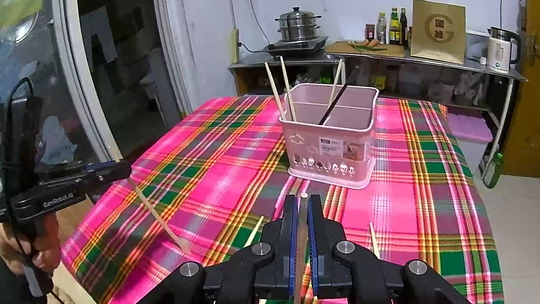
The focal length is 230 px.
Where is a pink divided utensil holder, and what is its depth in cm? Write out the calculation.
Position in the image: (334, 152)
Edges: (283, 132), (373, 138)
Span in the image = sqrt((373 - 283)^2 + (138 - 132)^2) = 90 px
True span ≈ 14.2 cm
Depth = focal length * true span / span in the image = 230 * 14.2 / 90 = 36.3 cm
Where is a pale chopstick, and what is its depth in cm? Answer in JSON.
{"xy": [281, 113], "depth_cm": 37.3}
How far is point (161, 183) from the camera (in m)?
0.431
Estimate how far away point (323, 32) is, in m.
1.561
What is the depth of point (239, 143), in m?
0.534
